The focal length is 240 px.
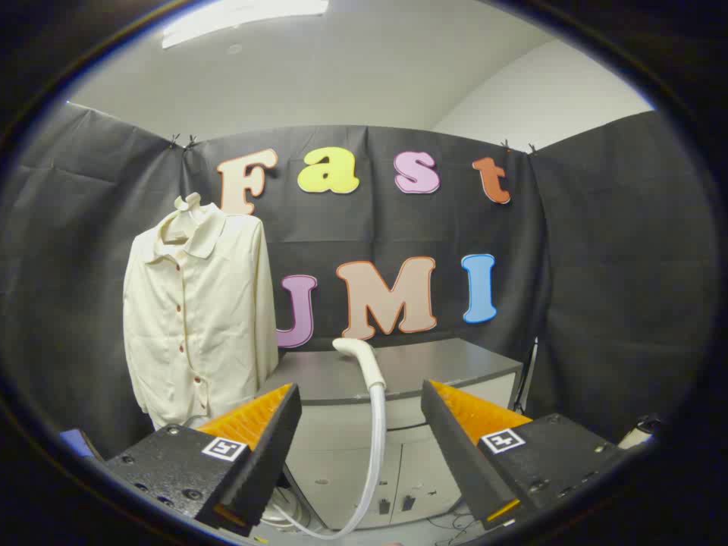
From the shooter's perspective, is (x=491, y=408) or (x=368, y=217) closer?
(x=491, y=408)

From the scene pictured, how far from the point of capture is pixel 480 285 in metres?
0.90

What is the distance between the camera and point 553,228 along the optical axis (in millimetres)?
840

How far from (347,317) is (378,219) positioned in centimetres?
41.5

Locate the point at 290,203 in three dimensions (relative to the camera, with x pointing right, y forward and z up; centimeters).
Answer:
(-27.2, 84.2, 29.5)

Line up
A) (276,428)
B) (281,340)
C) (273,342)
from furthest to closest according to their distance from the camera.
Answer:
(281,340) → (273,342) → (276,428)

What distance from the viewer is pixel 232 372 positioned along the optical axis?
398mm

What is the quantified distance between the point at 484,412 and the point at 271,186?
0.97 m

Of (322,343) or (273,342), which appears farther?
(322,343)

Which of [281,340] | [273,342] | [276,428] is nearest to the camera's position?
[276,428]

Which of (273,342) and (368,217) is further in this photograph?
(368,217)

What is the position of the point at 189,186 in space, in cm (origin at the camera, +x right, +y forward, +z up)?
(-76.3, 79.5, 44.2)

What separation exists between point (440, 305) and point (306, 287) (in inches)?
19.32

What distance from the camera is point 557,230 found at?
32.24 inches

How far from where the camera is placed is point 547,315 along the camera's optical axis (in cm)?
85.7

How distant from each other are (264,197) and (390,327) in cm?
72.8

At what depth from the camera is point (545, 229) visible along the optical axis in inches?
35.15

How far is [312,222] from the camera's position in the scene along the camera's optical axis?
844 mm

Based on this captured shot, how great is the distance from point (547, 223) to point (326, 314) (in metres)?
1.08

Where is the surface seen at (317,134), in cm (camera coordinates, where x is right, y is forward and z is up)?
(-19.8, 87.0, 68.0)

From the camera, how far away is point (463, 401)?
0.341ft

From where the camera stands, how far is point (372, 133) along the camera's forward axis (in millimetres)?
897

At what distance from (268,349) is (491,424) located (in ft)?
1.65
